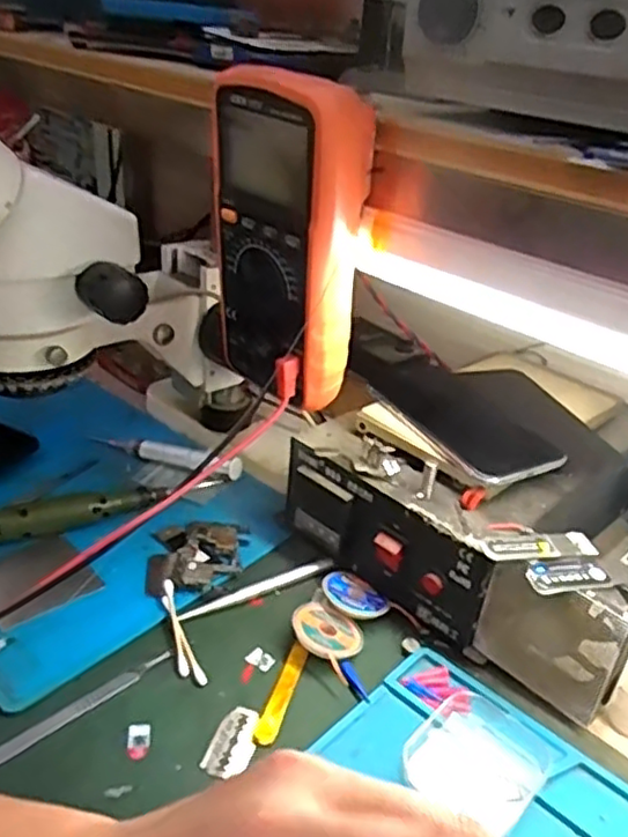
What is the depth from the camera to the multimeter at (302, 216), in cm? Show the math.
Edges: (326, 78), (300, 409)
True size across the view ≈ 19.0 cm
Size in the image = √((326 - 300)² + (409 - 78)²) = 332 px
Focal length ≈ 730 px
Distance = focal length × true size / size in the image = 730 × 19.0 / 332 = 41.8 cm
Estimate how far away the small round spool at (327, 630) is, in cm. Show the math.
Edges: (291, 615), (360, 652)
True size across the view ≈ 4.9 cm
Size in the image = √((360 - 291)² + (652 - 615)²) = 78 px
Distance = focal length × true size / size in the image = 730 × 4.9 / 78 = 45.9 cm
